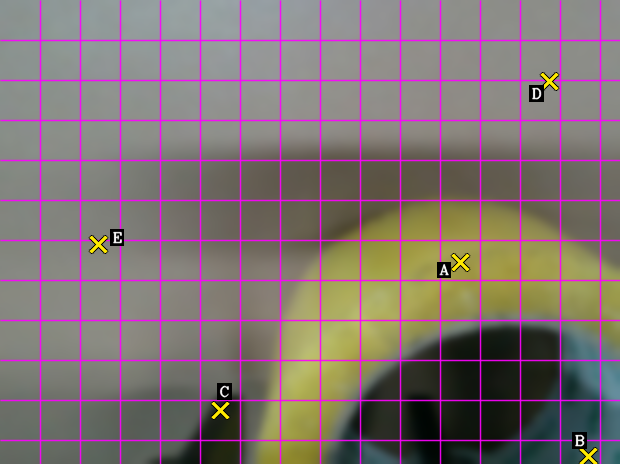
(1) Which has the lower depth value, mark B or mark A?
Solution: mark A
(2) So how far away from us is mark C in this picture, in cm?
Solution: 15.1
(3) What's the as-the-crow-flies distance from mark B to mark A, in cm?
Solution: 8.3
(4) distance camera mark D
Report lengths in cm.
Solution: 14.0
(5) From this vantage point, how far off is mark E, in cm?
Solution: 15.5
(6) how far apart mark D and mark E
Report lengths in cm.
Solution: 13.6
